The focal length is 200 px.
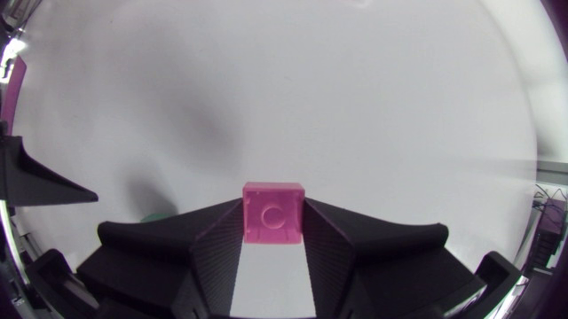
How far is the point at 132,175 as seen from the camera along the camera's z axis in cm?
14.2

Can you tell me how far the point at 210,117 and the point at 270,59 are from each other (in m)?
0.064

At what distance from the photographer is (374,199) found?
0.151 m

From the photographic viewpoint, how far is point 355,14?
5.89 inches

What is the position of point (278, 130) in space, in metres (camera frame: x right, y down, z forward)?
(0.002, -0.014, 0.147)

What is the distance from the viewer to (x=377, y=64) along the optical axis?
0.150m

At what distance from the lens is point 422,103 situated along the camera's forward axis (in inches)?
6.01

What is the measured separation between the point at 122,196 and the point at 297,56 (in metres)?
0.197

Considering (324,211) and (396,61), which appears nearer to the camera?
(324,211)

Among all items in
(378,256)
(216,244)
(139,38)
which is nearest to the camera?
(378,256)

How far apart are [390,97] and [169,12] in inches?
8.70

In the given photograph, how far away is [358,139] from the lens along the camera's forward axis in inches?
5.89

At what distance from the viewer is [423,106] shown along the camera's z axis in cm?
15.3

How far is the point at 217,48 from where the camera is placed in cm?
14.5

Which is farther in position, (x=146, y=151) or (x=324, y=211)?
(x=146, y=151)

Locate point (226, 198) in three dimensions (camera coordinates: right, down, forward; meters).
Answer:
(-0.037, 0.037, 0.146)

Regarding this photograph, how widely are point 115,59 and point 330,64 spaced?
206 millimetres

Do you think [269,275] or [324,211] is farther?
[269,275]

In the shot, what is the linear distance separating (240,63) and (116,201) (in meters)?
0.168

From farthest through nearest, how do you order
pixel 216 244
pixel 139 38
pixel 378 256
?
1. pixel 139 38
2. pixel 216 244
3. pixel 378 256

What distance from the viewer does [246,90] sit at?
146 millimetres

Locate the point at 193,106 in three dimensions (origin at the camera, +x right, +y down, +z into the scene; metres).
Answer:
(-0.063, -0.033, 0.144)

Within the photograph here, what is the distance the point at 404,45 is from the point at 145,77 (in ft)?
0.804
